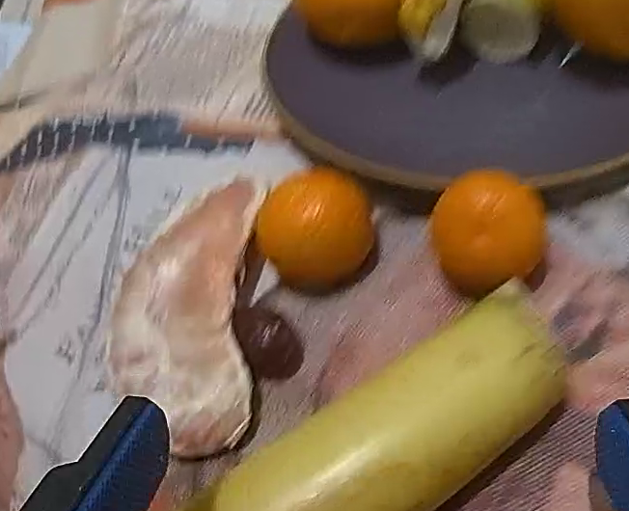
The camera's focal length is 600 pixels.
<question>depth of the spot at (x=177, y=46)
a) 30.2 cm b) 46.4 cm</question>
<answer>a</answer>
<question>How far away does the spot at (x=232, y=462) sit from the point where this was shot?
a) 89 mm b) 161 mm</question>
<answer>b</answer>
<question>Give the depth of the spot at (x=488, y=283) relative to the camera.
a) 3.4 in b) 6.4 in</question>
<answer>b</answer>
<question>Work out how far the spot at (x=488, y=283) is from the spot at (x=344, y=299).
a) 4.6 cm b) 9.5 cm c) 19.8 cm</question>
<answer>a</answer>
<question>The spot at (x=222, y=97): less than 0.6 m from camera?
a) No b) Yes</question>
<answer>b</answer>
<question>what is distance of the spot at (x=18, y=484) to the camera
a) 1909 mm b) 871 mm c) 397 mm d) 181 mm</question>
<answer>d</answer>
